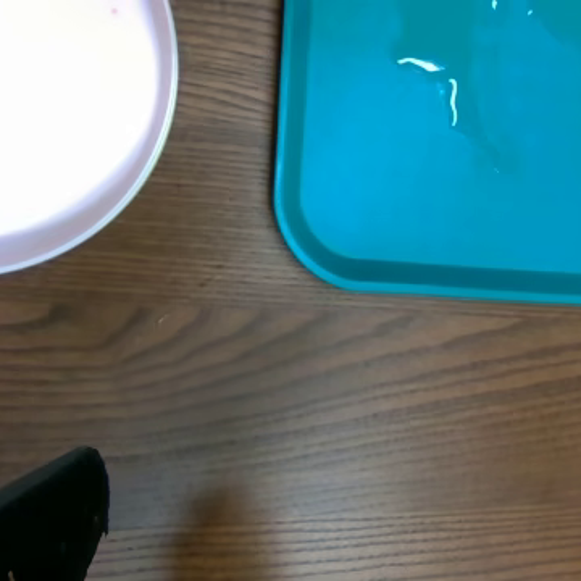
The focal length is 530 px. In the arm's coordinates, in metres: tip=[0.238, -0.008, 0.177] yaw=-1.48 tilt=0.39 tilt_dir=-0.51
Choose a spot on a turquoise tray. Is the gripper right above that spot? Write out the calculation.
Turquoise tray: pixel (575, 152)
Going straight down, the gripper lands at: (277, 309)
Gap right in the image ≈ 0.169 m
Gap up in the image ≈ 0.086 m
Image right, in the arm's axes = (cos(yaw), sin(yaw)) = (cos(-1.48), sin(-1.48)) = (0.091, -0.996)
Image up, in the arm's axes = (-sin(yaw), cos(yaw)) = (0.996, 0.091)
Move = gap right × image right + gap up × image up = 0.169 × (0.091, -0.996) + 0.086 × (0.996, 0.091) = (0.101, -0.160) m
New position = tip + move = (0.238, -0.008) + (0.101, -0.160) = (0.339, -0.168) m
Distance to move = √(0.101² + (-0.160)²) = 0.189 m
Lined up (within 0.02 m)? 0.189 ≥ 0.02, so no
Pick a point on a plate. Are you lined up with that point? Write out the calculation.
Plate: pixel (8, 99)
Going straight down, the gripper lands at: (277, 309)
Gap right in the image ≈ -0.118 m
Gap up in the image ≈ 0.099 m
Image right, in the arm's axes = (cos(yaw), sin(yaw)) = (cos(-1.48), sin(-1.48)) = (0.091, -0.996)
Image up, in the arm's axes = (-sin(yaw), cos(yaw)) = (0.996, 0.091)
Move = gap right × image right + gap up × image up = -0.118 × (0.091, -0.996) + 0.099 × (0.996, 0.091) = (0.088, 0.127) m
New position = tip + move = (0.238, -0.008) + (0.088, 0.127) = (0.326, 0.119) m
Distance to move = √(0.088² + 0.127²) = 0.155 m
Lined up (within 0.02 m)? 0.155 ≥ 0.02, so no
